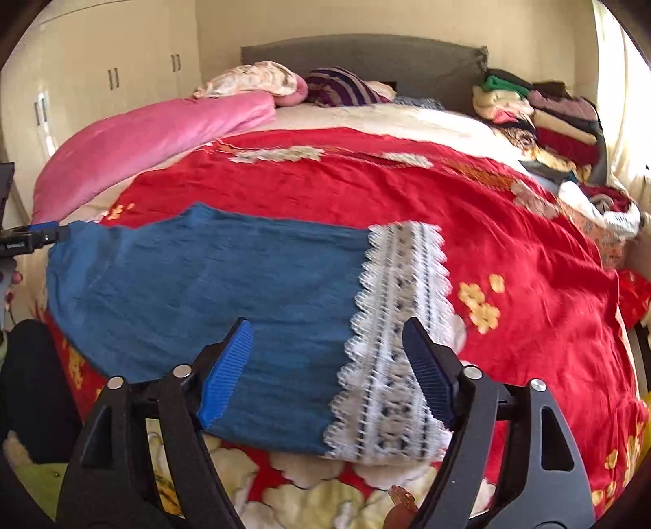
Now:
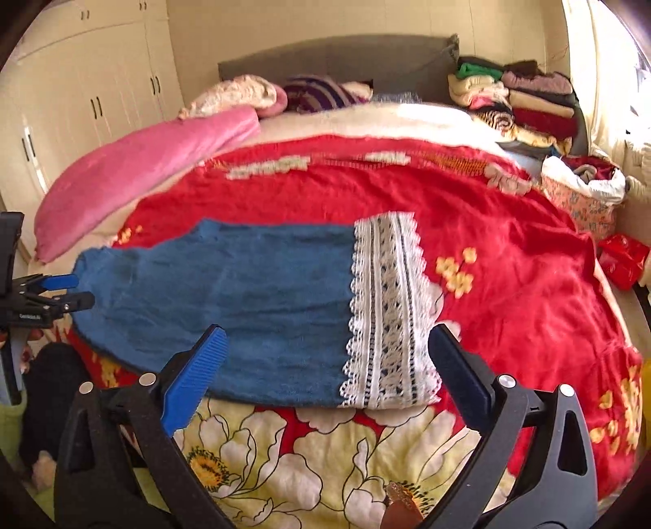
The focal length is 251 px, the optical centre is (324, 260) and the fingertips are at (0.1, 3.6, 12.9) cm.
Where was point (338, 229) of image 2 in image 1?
[347, 232]
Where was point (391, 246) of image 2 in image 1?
[411, 259]
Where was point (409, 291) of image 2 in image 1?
[429, 314]
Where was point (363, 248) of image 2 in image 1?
[376, 257]
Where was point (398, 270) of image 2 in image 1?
[416, 288]
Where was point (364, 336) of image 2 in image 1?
[363, 365]
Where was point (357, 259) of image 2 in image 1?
[367, 269]
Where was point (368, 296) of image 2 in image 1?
[375, 315]
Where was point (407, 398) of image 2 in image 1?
[413, 455]
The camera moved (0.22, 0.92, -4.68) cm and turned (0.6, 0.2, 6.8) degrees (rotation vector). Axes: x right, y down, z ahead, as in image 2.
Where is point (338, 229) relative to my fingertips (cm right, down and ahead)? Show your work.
In image 1: (347, 232)
Lens distortion: small
With the camera's turn undone = (347, 232) rotated by (-0.6, -0.2, -6.8) degrees = (343, 232)
Disparity in x = 343 - 338 = 5 px, too small to triangulate
Estimated depth ~ 29.0 cm
Right of the camera = (x - centre x) * depth / focal length = (338 - 324) * 29.0 / 251 = 1.6 cm
Down from the camera = (y - centre y) * depth / focal length = (229 - 260) * 29.0 / 251 = -3.6 cm
Offset = (right, down, depth) - fingertips = (1.6, -3.6, 29.0) - (0.1, 3.6, 12.9) = (1.5, -7.2, 16.1) cm
Between the fingers? no
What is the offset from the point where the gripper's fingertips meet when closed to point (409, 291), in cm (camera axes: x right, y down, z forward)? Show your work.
In image 1: (429, 314)
Lens distortion: too large to triangulate
Estimated depth ~ 20.1 cm
Right of the camera ~ 7.1 cm
Down from the camera ~ 2.6 cm
Offset = (right, down, depth) - fingertips = (7.1, 2.6, 20.1) - (0.1, 3.6, 12.9) = (7.0, -1.0, 7.2) cm
Between the fingers? no
